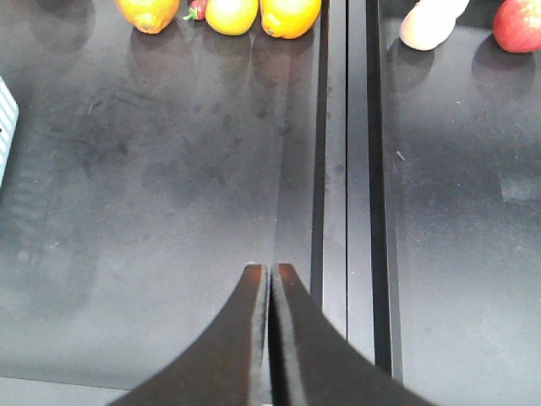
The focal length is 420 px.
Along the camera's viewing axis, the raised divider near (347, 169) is 20.8 in out.
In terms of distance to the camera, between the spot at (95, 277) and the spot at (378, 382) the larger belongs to the spot at (95, 277).
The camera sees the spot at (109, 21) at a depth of 25.9 in.
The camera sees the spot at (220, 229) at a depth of 19.6 in.
